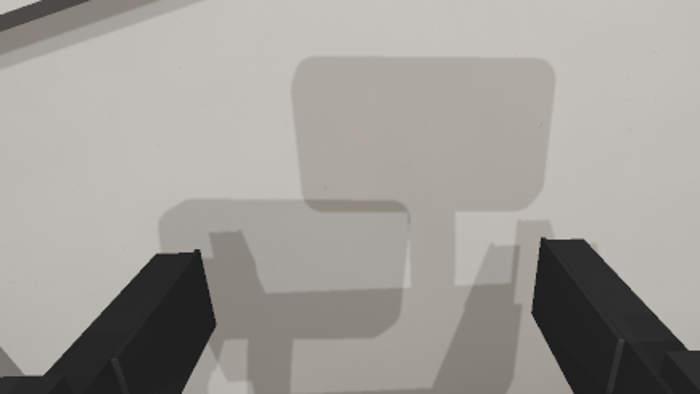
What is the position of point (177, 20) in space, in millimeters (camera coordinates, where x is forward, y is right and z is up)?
(120, -44, 46)

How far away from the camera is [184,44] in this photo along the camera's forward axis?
0.122 m

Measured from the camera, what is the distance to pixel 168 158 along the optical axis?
0.134m

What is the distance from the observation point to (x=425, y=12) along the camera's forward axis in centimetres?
11.6

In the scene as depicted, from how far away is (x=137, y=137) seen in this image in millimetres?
132

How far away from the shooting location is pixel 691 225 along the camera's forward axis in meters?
0.136

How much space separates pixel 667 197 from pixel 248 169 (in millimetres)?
131

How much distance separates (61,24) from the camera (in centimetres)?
12.2

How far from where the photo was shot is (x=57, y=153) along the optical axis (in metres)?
0.135

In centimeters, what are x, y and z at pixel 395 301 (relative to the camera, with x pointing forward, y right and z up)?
(15.1, 1.6, -3.7)

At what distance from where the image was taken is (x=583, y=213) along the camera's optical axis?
0.136 metres

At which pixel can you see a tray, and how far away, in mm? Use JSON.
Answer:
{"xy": [388, 166], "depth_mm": 133}
